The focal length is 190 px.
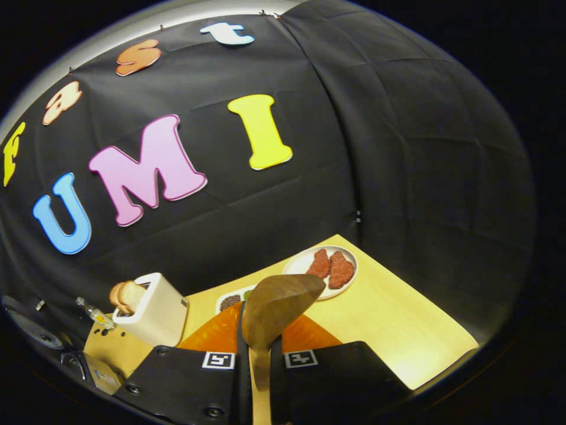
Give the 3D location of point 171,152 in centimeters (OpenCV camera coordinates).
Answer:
(-34.4, -22.1, 49.7)

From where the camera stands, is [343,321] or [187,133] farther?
[187,133]

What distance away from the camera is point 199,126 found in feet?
1.699

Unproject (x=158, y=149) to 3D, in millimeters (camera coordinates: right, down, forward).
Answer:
(-386, -233, 473)

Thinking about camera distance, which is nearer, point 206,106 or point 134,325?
point 134,325

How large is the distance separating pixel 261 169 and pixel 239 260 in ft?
1.269

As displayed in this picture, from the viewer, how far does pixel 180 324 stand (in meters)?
0.374

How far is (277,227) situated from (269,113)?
1.615 ft

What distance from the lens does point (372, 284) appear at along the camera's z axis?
391 mm

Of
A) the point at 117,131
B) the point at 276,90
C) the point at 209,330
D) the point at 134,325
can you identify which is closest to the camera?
the point at 209,330

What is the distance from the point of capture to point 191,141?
518 millimetres

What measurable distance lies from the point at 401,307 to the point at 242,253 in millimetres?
563

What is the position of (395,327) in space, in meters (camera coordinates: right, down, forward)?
(0.238, 0.251, 0.256)

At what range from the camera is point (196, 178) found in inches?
21.68

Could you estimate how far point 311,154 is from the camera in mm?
717

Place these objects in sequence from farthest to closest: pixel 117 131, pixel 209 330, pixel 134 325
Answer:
pixel 117 131
pixel 134 325
pixel 209 330

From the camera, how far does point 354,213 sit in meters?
0.886

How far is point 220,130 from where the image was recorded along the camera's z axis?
0.552m

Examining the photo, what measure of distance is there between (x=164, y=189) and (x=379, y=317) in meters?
0.704

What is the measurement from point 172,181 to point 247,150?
0.280 metres

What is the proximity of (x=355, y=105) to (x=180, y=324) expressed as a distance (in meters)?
1.059

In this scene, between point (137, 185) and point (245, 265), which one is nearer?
point (137, 185)

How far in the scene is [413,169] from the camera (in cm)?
58.5
